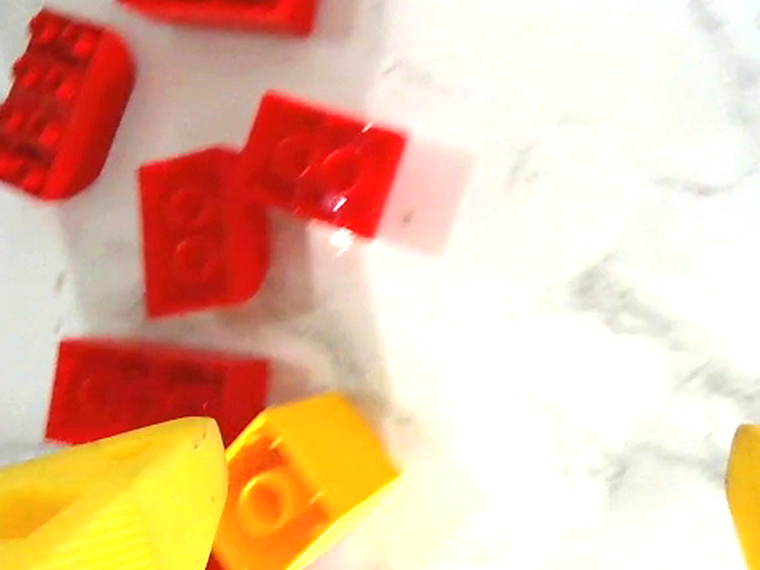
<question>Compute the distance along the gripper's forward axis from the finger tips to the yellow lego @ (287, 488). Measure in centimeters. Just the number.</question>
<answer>4.0</answer>
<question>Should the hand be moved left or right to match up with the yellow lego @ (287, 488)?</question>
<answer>left</answer>
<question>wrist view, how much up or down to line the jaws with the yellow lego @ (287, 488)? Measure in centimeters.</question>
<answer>down by 5.2</answer>
